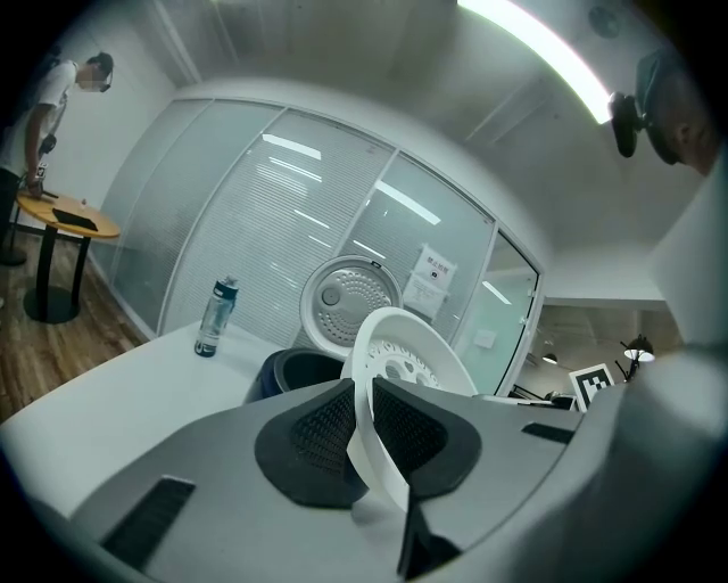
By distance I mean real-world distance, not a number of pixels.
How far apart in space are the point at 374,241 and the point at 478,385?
1843 mm

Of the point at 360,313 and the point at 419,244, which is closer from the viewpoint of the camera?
the point at 360,313

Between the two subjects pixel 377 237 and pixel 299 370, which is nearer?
pixel 299 370

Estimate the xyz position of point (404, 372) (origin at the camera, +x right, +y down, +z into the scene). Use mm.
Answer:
(43, 80, 163)

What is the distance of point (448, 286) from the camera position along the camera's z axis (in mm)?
1225

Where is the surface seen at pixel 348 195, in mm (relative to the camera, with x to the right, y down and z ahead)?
(-96, -698, 1117)

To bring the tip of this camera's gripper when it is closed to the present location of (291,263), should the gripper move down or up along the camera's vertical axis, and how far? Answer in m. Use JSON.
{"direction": "up", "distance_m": 0.251}

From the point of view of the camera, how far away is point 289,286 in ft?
3.495

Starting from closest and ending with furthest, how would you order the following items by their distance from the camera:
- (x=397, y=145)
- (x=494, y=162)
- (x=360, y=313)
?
(x=360, y=313) < (x=397, y=145) < (x=494, y=162)

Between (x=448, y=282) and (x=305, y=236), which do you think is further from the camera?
(x=448, y=282)

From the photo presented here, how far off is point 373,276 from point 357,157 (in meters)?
1.217

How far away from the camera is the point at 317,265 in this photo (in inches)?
42.97

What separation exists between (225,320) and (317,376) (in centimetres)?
35.2

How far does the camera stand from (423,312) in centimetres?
119.8

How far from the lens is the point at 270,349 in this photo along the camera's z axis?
27.84 inches

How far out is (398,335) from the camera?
18.1cm

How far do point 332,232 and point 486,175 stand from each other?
1629 mm

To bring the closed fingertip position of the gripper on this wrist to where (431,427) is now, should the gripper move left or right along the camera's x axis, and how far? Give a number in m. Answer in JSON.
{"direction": "right", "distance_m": 0.020}

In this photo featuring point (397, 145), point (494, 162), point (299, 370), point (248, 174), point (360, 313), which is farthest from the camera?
point (494, 162)

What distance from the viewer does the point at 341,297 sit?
42.7 centimetres

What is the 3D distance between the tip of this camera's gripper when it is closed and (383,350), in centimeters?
5.6

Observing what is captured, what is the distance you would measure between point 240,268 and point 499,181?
2.473 meters

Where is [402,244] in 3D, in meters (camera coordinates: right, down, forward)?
(0.283, -0.353, 1.176)

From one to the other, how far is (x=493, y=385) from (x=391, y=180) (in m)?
2.206

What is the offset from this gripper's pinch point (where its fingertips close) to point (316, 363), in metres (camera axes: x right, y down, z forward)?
(-0.112, 0.107, 0.261)

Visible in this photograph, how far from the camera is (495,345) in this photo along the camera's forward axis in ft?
4.907

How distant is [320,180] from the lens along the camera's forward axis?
108.7 cm
